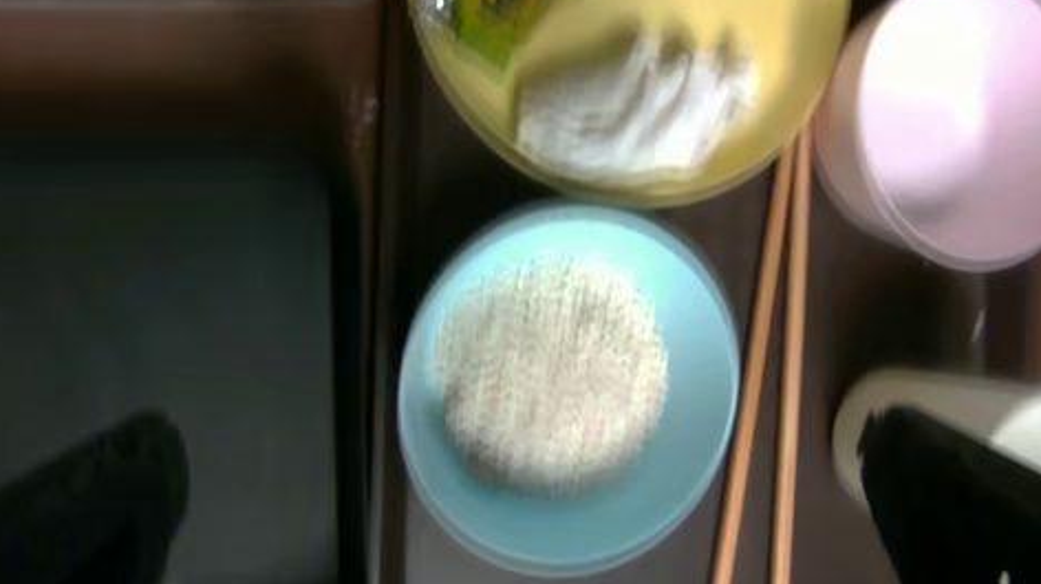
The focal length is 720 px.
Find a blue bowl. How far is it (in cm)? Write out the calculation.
Pixel: (545, 536)
Edges: (407, 351), (728, 431)
Apparent size = sqrt((728 - 407)^2 + (431 - 351)^2) = 331 px
Actual size: about 12.2 cm
Depth = focal length * actual size / apparent size = 720 * 12.2 / 331 = 26.5 cm
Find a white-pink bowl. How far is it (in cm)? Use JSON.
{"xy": [958, 124], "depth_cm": 33.1}
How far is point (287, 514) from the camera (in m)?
0.26
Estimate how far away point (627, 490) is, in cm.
27.5
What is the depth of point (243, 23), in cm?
26.3
